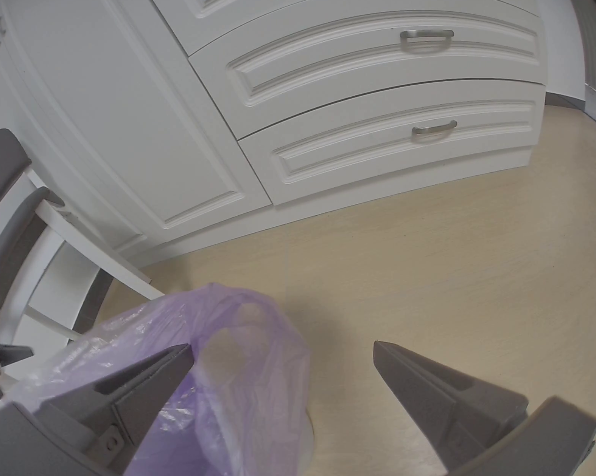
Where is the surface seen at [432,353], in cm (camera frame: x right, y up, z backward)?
(21.6, -17.5, -24.7)

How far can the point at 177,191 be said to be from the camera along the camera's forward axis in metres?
0.437

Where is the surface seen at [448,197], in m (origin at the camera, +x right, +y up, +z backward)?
(0.377, 0.105, -0.425)

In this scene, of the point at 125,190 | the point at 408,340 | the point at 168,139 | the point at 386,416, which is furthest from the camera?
the point at 125,190

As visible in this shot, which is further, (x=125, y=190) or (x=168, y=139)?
(x=125, y=190)

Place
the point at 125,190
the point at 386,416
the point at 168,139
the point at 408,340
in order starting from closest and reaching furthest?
the point at 386,416 < the point at 408,340 < the point at 168,139 < the point at 125,190

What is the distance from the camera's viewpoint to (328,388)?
0.869ft

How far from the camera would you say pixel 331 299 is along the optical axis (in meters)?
0.370

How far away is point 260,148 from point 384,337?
1.377 feet

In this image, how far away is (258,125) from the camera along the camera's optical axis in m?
0.343

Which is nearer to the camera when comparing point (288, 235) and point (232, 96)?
point (232, 96)

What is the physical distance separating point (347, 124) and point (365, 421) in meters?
0.505

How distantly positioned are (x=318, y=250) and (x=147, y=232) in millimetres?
544

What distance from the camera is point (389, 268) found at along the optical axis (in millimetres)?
368

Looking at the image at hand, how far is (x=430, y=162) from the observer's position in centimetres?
40.8

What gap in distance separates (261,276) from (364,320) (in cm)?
25.7

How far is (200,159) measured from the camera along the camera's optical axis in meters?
0.383

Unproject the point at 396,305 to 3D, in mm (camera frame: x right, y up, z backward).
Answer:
(177, -117, -319)

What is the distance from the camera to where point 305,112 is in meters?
0.330

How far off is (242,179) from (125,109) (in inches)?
11.99

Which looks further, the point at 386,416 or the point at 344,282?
the point at 344,282

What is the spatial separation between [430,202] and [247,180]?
443mm

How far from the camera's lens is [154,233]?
1.772ft
